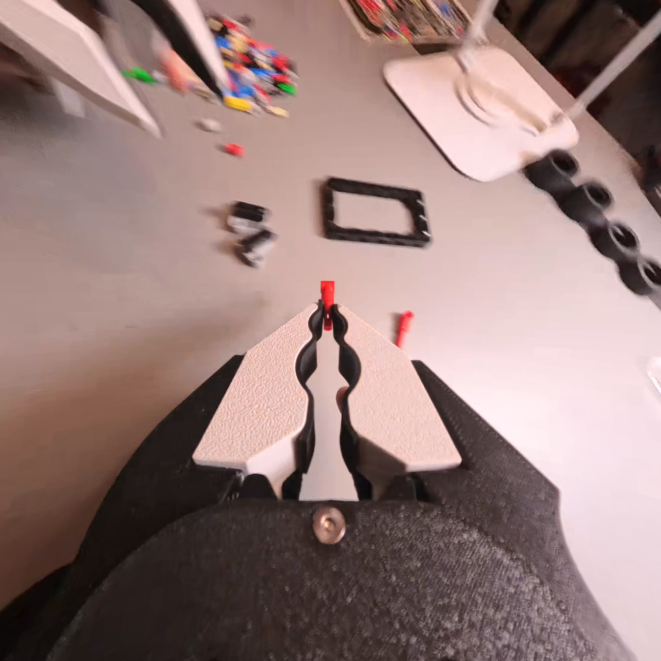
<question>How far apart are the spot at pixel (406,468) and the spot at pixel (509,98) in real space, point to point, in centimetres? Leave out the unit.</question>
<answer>44.0</answer>
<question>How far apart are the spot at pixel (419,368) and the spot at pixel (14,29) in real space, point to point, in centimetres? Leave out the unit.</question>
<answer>16.5</answer>
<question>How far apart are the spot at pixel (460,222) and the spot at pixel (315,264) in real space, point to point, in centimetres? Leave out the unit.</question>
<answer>14.8</answer>
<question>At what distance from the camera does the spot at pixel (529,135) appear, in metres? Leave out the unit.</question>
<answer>0.320</answer>
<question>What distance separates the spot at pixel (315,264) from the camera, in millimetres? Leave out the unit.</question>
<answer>206</answer>
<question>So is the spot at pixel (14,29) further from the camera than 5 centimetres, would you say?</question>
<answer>Yes</answer>
